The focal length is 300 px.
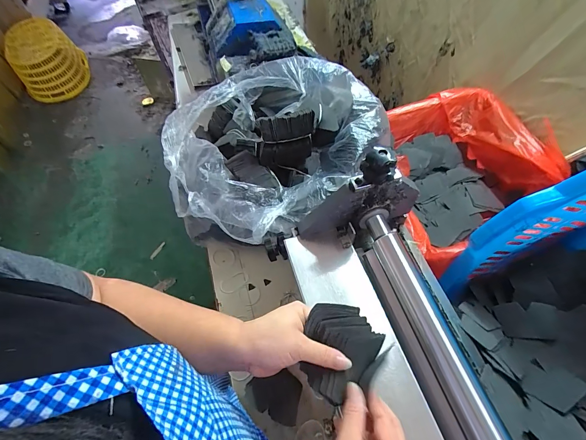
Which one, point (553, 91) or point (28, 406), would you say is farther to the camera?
point (553, 91)

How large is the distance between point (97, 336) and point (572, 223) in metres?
0.631

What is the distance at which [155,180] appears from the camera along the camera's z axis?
161.7 cm

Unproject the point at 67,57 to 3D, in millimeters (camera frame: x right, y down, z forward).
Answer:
(-1297, -932, 1698)

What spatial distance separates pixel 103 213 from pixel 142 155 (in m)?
0.398

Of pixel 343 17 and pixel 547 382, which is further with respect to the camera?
pixel 343 17

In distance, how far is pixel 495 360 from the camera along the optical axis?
0.412 meters

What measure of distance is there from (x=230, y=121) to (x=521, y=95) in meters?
0.606

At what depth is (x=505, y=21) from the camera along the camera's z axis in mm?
579

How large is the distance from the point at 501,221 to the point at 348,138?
0.888 ft

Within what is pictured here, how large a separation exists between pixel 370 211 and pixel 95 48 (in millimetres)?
2269

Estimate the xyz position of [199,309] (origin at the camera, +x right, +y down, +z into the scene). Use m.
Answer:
(-0.109, 0.103, 0.346)

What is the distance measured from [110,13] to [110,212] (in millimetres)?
1415

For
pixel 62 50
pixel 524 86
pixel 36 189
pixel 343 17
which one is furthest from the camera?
pixel 62 50

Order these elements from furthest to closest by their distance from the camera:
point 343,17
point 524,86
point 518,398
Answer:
point 343,17 > point 524,86 > point 518,398

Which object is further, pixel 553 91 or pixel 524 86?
pixel 524 86

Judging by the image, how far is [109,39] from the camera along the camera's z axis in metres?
1.933

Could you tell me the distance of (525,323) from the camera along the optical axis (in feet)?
1.556

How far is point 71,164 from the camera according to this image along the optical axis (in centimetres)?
159.1

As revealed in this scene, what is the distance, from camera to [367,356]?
0.319 meters

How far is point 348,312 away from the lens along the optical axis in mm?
326

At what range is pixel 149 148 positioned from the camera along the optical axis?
1.700 m

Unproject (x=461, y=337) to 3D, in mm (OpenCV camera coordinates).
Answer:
(239, 166, 422)
